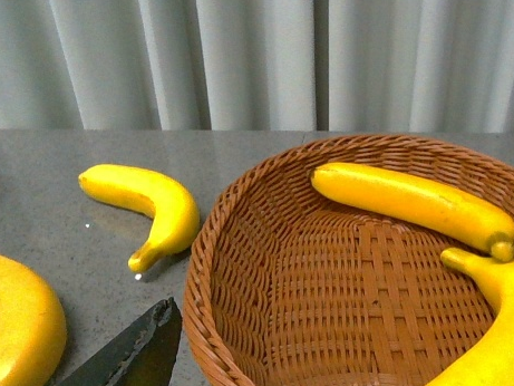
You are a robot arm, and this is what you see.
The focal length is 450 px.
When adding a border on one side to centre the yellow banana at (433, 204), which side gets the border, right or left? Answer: Right
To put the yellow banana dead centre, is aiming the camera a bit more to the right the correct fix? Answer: Yes
